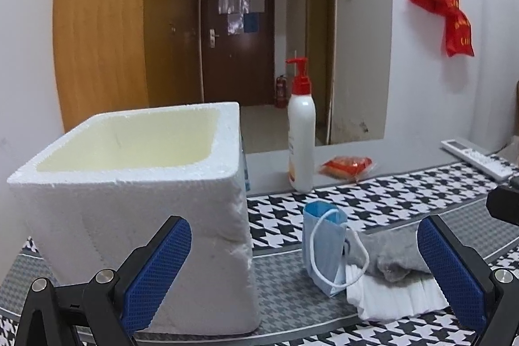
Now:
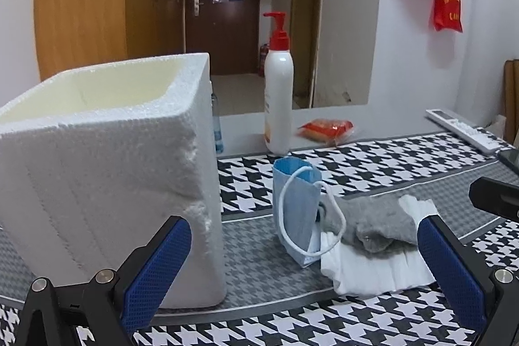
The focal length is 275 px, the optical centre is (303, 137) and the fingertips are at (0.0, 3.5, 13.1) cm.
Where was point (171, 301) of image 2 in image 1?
[210, 329]
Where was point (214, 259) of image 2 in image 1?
[253, 292]
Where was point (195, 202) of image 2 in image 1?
[240, 245]
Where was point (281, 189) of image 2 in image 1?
[311, 230]
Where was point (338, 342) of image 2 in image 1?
out of view
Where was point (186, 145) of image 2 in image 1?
[235, 200]
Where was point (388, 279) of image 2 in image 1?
[407, 305]
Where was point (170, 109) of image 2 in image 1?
[222, 171]
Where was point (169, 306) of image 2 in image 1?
[206, 333]
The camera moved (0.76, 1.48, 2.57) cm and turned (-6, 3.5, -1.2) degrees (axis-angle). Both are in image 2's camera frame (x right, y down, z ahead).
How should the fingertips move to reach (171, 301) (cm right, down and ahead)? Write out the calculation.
Match in image 1: (210, 329)
Lens distortion: too large to triangulate
Depth by eye ≈ 16.2 cm
Right of the camera ≈ -9.9 cm
Down from the camera ≈ 12.4 cm
From the fingertips = (right, down, depth) − fingertips = (-9.9, 12.4, 16.2) − (0.0, 3.5, 13.1) = (-9.9, 8.9, 3.1) cm
Would the fingertips close on that exact spot? no
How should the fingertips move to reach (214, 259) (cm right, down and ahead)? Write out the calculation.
Match in image 1: (253, 292)
Lens distortion: too large to triangulate
Depth by eye ≈ 15.8 cm
Right of the camera ≈ -5.7 cm
Down from the camera ≈ 7.9 cm
From the fingertips = (right, down, depth) − fingertips = (-5.7, 7.9, 15.8) − (0.0, 3.5, 13.1) = (-5.7, 4.4, 2.7) cm
Would the fingertips close on that exact spot? no
